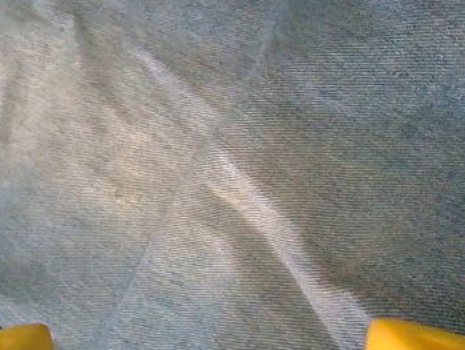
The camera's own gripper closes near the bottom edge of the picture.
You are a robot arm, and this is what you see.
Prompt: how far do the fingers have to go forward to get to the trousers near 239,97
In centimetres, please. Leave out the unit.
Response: 13.5

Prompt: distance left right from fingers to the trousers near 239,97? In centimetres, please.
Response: right 1.5

